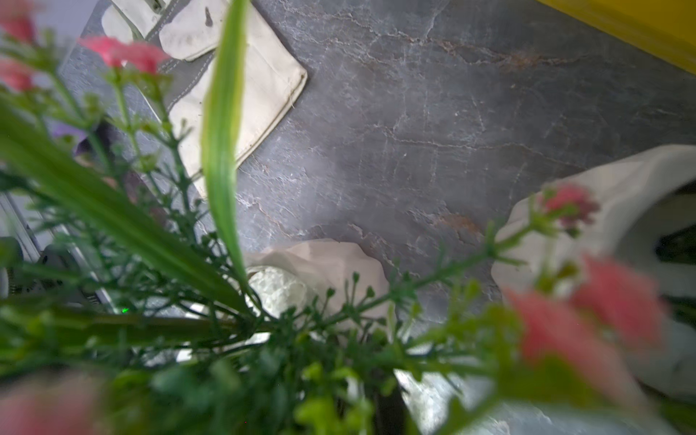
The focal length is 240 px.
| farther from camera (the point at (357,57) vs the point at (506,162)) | The point at (357,57). |
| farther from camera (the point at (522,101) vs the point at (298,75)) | The point at (298,75). |
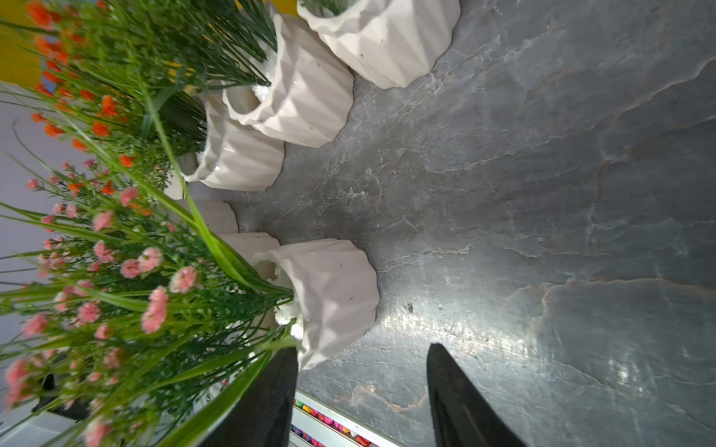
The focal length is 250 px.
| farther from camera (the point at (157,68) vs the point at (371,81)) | The point at (371,81). |
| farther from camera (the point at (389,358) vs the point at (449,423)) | The point at (389,358). |
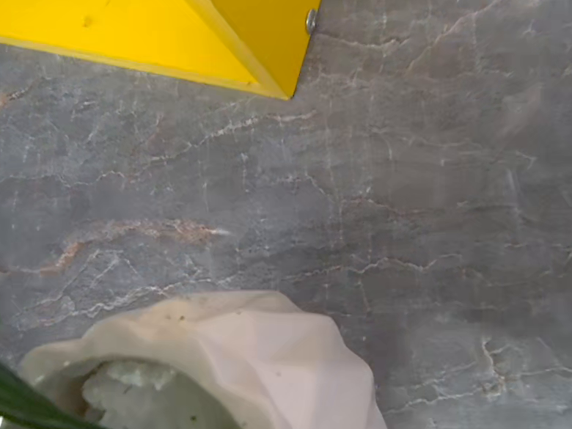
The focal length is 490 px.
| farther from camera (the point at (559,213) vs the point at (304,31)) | The point at (304,31). |
